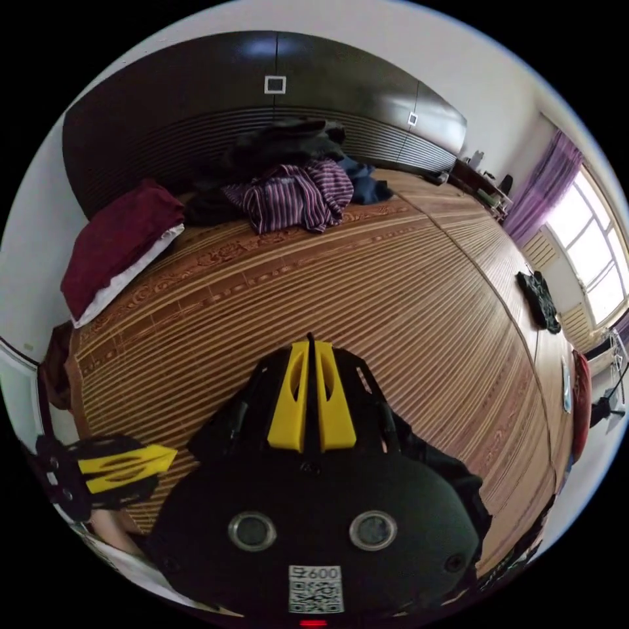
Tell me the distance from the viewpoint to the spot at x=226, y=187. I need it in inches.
14.6

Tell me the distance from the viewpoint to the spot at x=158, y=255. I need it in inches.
11.5

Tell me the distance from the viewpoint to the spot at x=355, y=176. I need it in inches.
17.8

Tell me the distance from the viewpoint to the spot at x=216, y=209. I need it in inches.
13.8

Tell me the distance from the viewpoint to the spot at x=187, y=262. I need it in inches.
11.6

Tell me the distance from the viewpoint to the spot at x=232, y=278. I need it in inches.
11.4

